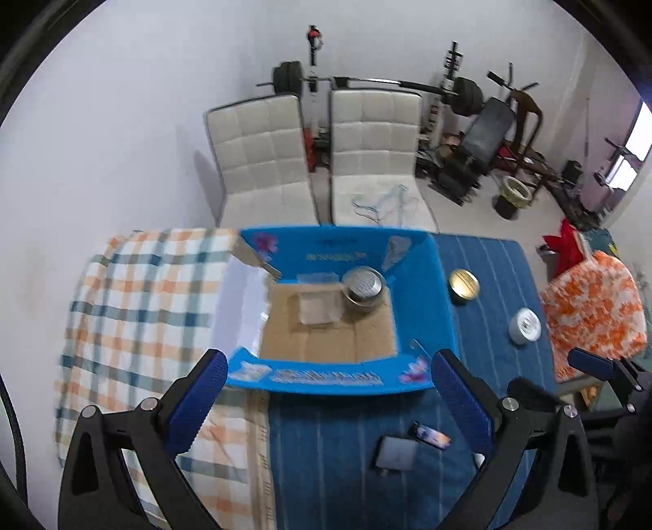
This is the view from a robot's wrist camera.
### Is the spot at pixel x=160, y=199 more in the foreground than the spot at pixel x=375, y=163?
yes

### Estimate how far from the lens the spot at pixel x=376, y=338 is.
422 millimeters

### Distance, the spot at pixel x=523, y=210 to the spot at pixel x=460, y=212?
706 millimeters

### Of the spot at pixel x=290, y=325 and the spot at pixel x=460, y=212, is the latter farther from the camera?
yes

### Which has the lower depth value, the spot at pixel x=523, y=210 or the spot at pixel x=143, y=311?
the spot at pixel x=143, y=311

### Q: distance between the spot at pixel x=143, y=311 and the spot at pixel x=376, y=338?
495 millimeters

### What is the direct line distance between the spot at pixel x=375, y=163 and the spot at pixel x=160, y=199?
916 millimeters

